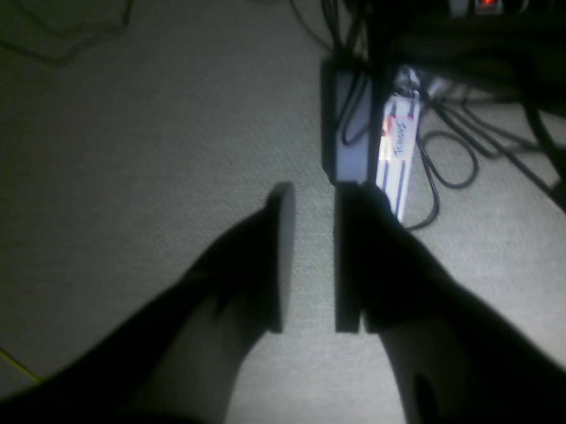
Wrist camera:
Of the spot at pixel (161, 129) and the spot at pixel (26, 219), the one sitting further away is the spot at pixel (26, 219).
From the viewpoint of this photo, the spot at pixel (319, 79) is 59.6 cm away.
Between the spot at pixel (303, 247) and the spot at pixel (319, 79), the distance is 33.7 cm.
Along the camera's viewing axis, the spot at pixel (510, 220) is 66.8 cm out.
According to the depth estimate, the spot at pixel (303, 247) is 74.8 cm from the camera.
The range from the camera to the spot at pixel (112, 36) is 60.0 cm.
